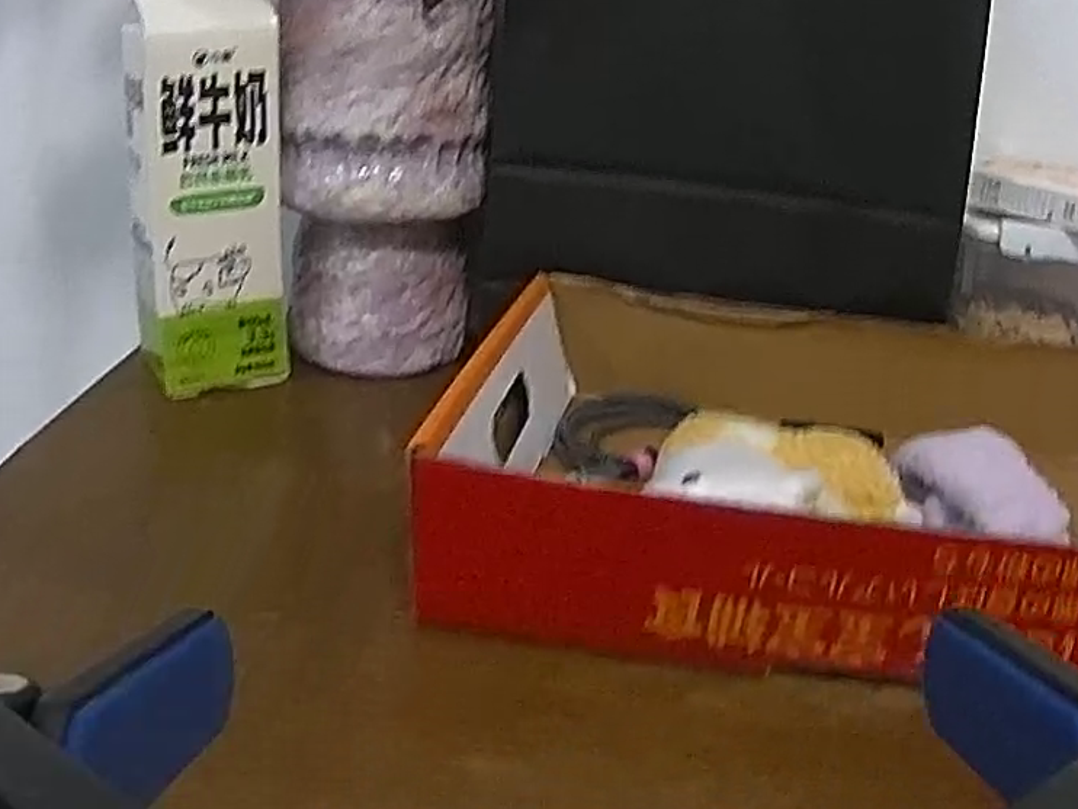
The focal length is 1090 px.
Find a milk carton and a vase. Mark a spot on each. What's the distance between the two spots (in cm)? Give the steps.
Milk carton: pixel (202, 41), depth ~ 50.7 cm
Vase: pixel (379, 28), depth ~ 52.9 cm
Offset in the image plane ~ 8.8 cm
Depth offset = 52.9 - 50.7 = 2.2 cm
Distance = sqrt(offset in the image plane**2 + depth offset**2) = sqrt(8.8**2 + 2.2**2) = 9.1 cm
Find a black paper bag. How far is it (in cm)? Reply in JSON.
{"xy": [743, 41], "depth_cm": 53.4}
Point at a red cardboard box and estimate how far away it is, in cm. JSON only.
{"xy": [532, 552], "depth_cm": 36.7}
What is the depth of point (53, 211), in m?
0.711
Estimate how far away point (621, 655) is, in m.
0.377
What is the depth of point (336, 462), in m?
0.507
